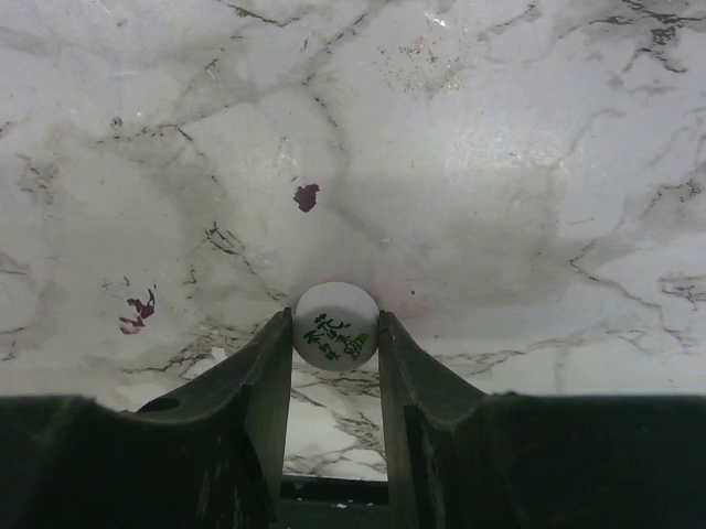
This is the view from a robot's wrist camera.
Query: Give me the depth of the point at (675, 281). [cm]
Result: Roughly 14.3 centimetres
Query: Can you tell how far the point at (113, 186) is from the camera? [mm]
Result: Roughly 139 millimetres
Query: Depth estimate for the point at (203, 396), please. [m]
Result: Roughly 0.079 metres
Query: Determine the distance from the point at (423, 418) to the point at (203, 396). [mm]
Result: Roughly 42 millimetres
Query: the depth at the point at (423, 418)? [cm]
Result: Roughly 6.1 centimetres
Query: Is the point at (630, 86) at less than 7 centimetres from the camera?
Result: Nope
